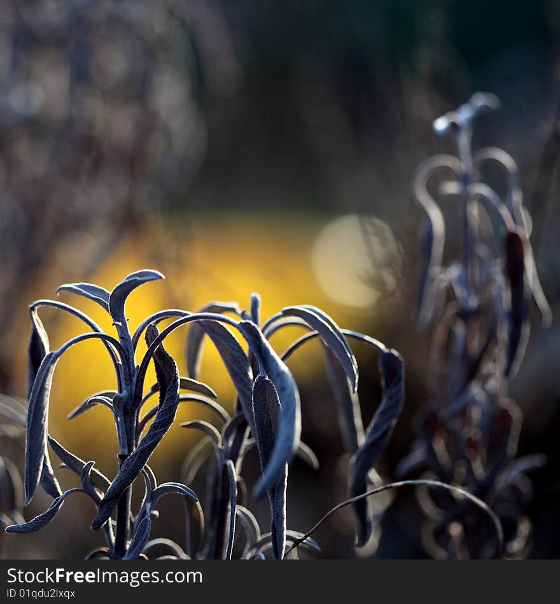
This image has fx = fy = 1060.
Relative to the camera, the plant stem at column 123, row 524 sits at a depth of 289 mm.
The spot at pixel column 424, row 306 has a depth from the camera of 410 mm.
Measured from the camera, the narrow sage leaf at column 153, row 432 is 269 mm away.
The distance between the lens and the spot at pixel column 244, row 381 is 277 mm.
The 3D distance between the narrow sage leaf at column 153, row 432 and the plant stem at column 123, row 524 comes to 35 mm.
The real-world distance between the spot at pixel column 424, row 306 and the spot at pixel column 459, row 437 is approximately 52 mm.
